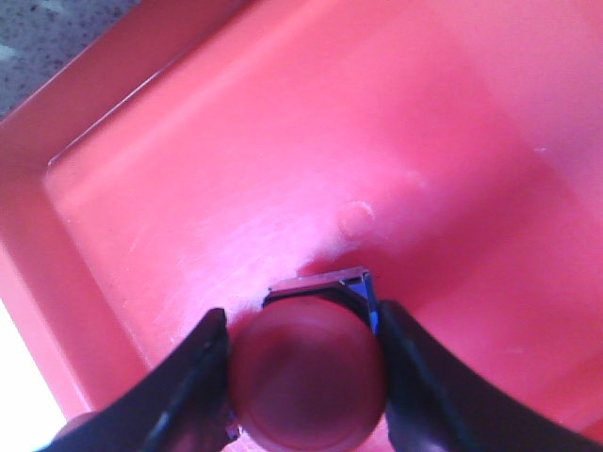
Input: Identify the one closer to the camera: pixel (391, 339) or pixel (422, 217).
Output: pixel (391, 339)
Input: Identify the one closer to the camera: pixel (393, 424) or pixel (20, 188).
Output: pixel (393, 424)
Input: Identify the one closer to the camera: pixel (171, 355) or pixel (308, 137).
Output: pixel (171, 355)
Input: For this image, determine the depth of pixel (337, 118). Roughly is fine.
Output: 20 cm
Input: Judging from the image, how far is pixel (391, 339) from pixel (422, 217)? Roughly is fine.
Output: 10 cm
Input: I'd like to know the distance between pixel (20, 188) and pixel (171, 355). Roughly is fine.
Output: 17 cm
Input: How far is pixel (393, 424) from pixel (308, 137)? Roughly is fine.
Output: 13 cm
